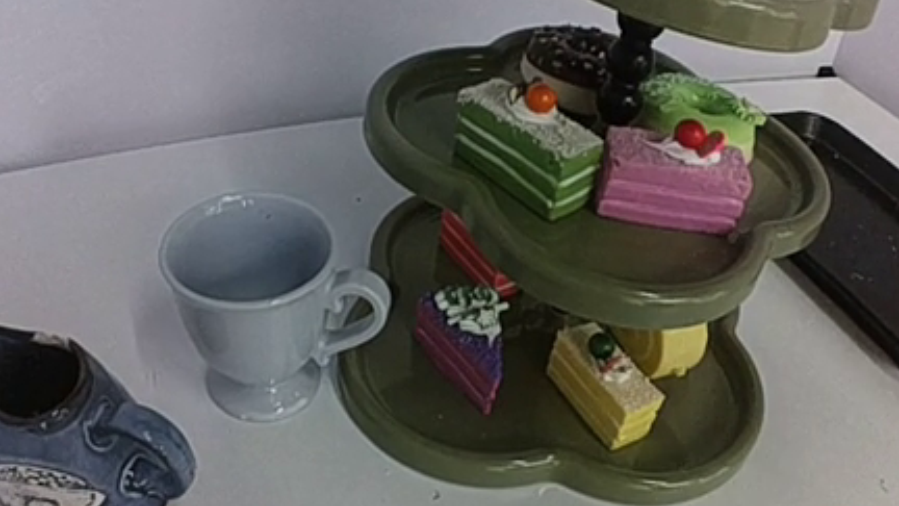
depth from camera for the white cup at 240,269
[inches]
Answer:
13.8 inches.
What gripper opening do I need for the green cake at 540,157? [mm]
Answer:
45 millimetres.
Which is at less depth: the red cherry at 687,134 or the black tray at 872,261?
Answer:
The red cherry.
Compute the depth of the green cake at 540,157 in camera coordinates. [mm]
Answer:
294 millimetres.
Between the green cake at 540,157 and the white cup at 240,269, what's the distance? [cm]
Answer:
16.9 centimetres.
